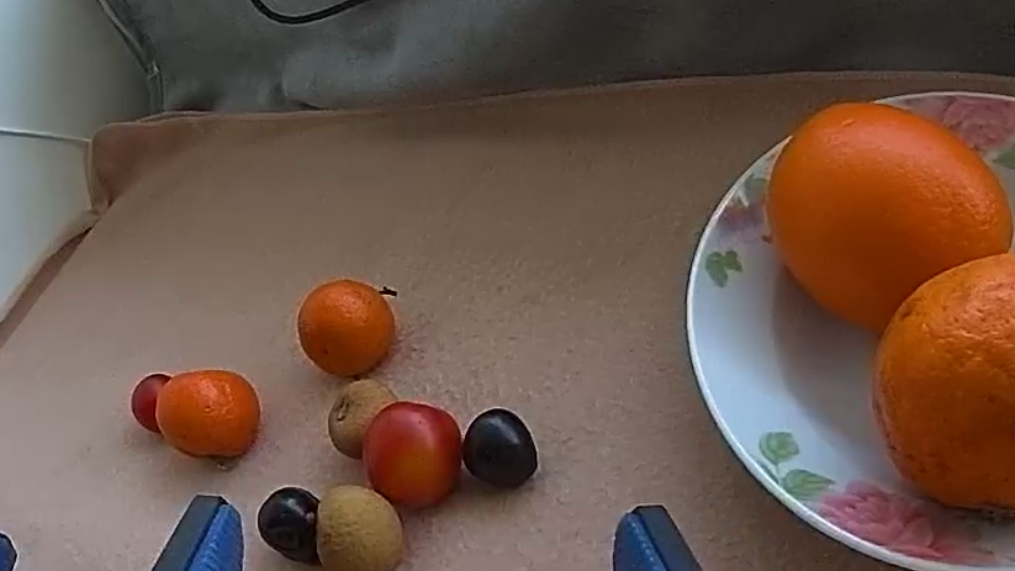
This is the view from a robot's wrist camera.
<question>Set the gripper width for the red tomato at (x=412, y=448): how wide is it?
(a) 114mm
(b) 16mm
(c) 30mm
(d) 59mm</question>
<answer>c</answer>
<question>Depth of the red tomato at (x=412, y=448) from the viewer?
(a) 228mm
(b) 129mm</question>
<answer>a</answer>
